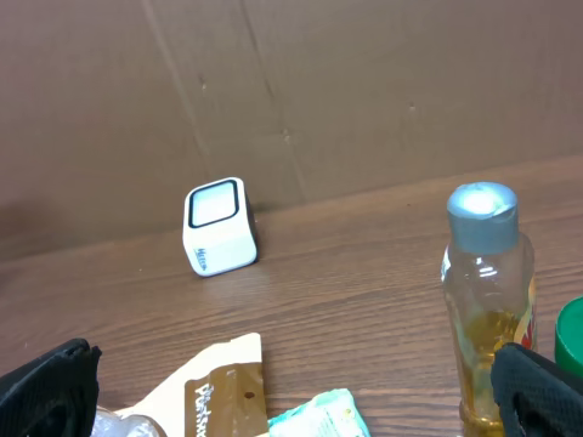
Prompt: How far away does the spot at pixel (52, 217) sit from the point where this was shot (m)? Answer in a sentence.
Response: The distance from the camera to the spot at pixel (52, 217) is 0.806 metres.

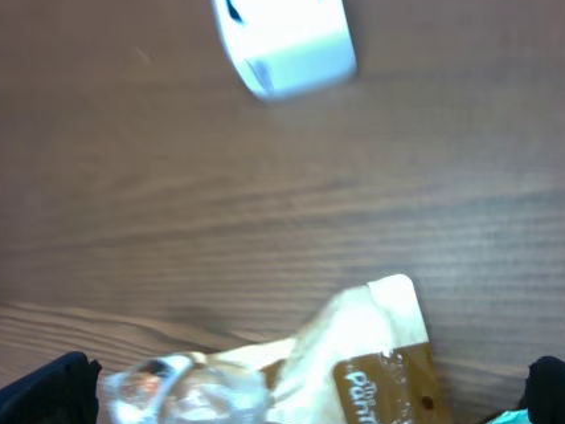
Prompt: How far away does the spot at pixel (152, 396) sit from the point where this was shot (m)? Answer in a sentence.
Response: The distance from the camera to the spot at pixel (152, 396) is 0.294 metres.

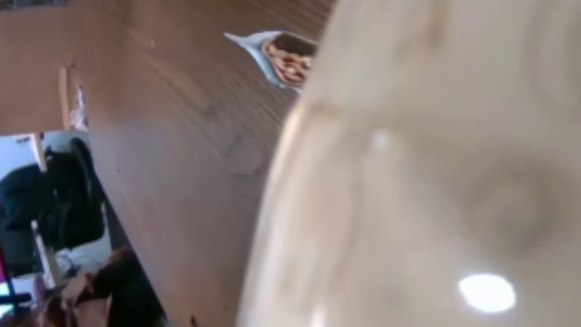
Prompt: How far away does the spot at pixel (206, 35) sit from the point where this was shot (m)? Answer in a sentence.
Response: The distance from the camera to the spot at pixel (206, 35) is 0.309 metres.

